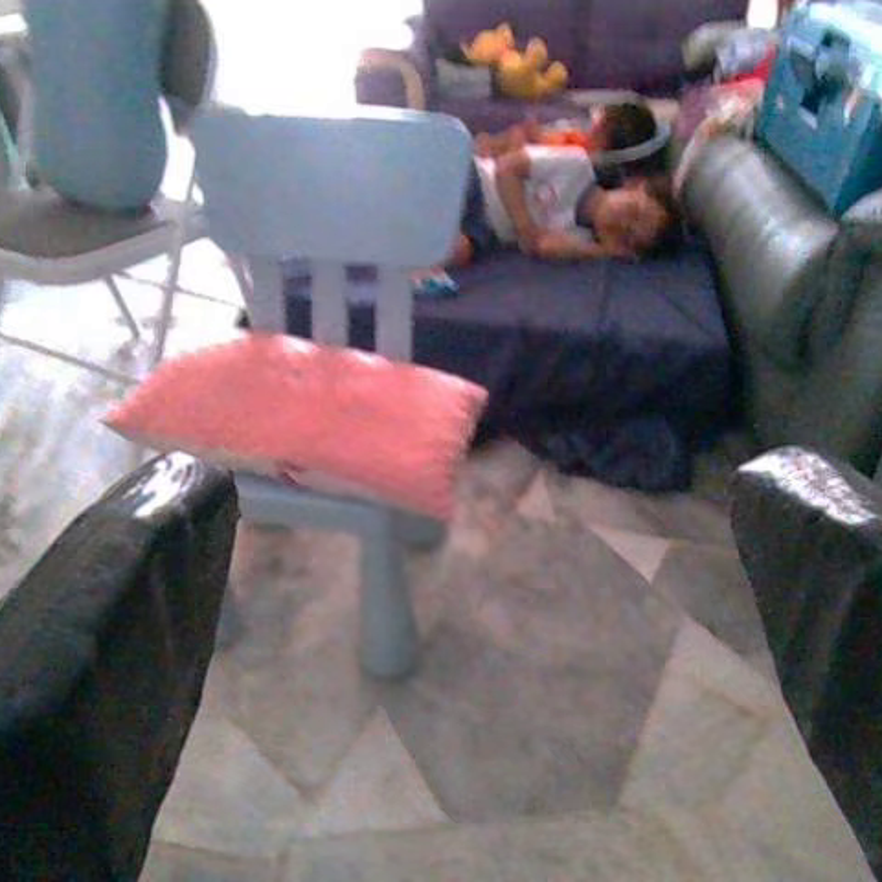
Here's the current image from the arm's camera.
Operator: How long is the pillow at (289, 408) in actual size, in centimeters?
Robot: 40.2
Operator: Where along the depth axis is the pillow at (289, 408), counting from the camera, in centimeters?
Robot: 87.0
